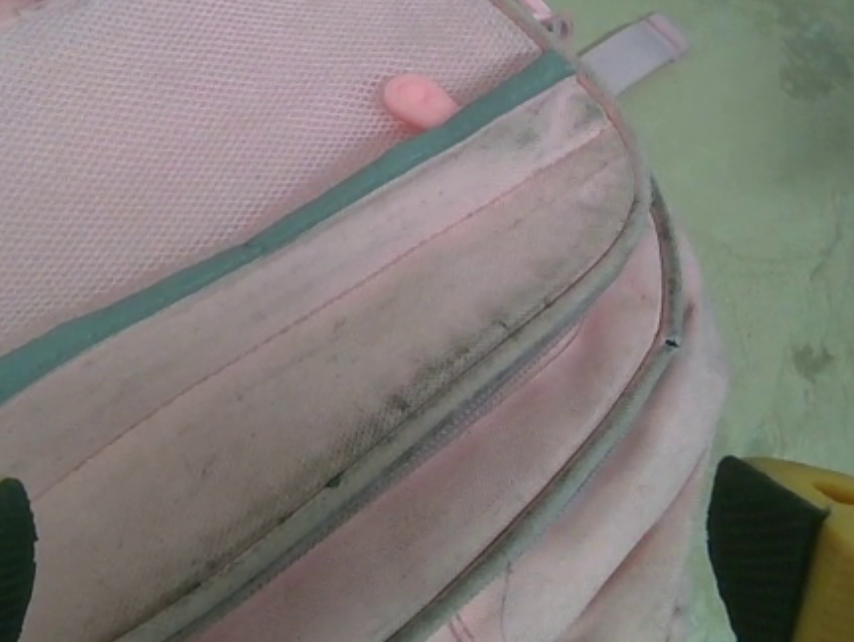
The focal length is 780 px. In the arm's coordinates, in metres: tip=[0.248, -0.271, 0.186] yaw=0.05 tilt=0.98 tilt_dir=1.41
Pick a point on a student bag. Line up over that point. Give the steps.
Student bag: pixel (128, 203)
Going straight down, the gripper lands at: (265, 546)
Gap right in the image ≈ -0.035 m
Gap up in the image ≈ 0.075 m
Image right, in the arm's axes = (cos(yaw), sin(yaw)) = (cos(0.05), sin(0.05)) = (0.999, 0.050)
Image up, in the arm's axes = (-sin(yaw), cos(yaw)) = (-0.050, 0.999)
Move = gap right × image right + gap up × image up = -0.035 × (0.999, 0.050) + 0.075 × (-0.050, 0.999) = (-0.039, 0.073) m
Target = tip + move = (0.248, -0.271) + (-0.039, 0.073) = (0.209, -0.198) m
Distance to move = √((-0.039)² + 0.073²) = 0.083 m
Lined up before moving (within 0.02 m)? 0.083 ≥ 0.02, so no
